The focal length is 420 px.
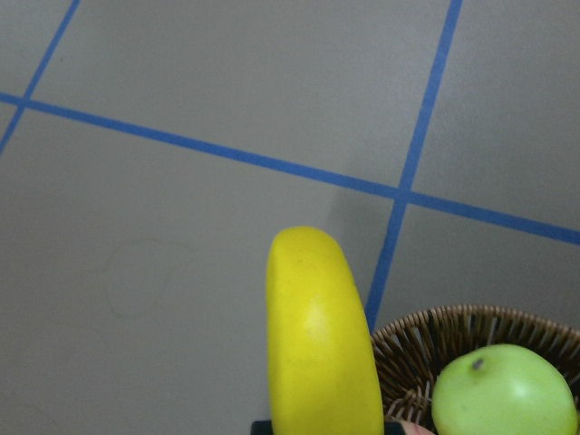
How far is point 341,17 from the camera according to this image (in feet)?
1.263

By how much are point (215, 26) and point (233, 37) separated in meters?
0.025

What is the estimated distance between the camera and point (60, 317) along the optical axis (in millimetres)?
354

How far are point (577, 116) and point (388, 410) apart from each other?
261 mm

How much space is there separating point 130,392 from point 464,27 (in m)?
0.408

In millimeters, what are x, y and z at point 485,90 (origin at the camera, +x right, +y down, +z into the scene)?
(158, -102, 339)

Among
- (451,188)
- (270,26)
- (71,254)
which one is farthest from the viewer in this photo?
(270,26)

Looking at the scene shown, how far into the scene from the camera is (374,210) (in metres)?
0.329

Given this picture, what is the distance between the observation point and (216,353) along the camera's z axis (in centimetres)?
32.1

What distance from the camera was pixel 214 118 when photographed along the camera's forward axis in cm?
38.1

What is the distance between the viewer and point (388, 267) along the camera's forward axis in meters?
0.315

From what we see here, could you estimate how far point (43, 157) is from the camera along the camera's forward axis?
0.405 m

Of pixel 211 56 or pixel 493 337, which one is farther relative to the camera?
pixel 211 56

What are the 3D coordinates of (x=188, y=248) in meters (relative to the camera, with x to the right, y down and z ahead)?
(-0.085, 0.027, 0.349)

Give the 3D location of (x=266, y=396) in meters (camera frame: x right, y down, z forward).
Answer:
(-0.017, 0.132, 0.305)

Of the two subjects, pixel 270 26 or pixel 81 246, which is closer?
pixel 81 246

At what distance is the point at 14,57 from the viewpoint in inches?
17.72

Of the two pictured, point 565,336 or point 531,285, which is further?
point 531,285

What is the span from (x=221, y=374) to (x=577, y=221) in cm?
28.4

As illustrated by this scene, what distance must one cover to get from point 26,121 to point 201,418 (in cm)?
33.6

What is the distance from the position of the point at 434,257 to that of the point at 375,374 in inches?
7.53

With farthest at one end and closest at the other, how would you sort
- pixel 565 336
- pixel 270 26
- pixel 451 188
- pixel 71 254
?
pixel 270 26, pixel 71 254, pixel 451 188, pixel 565 336

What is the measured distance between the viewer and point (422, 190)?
0.326 meters
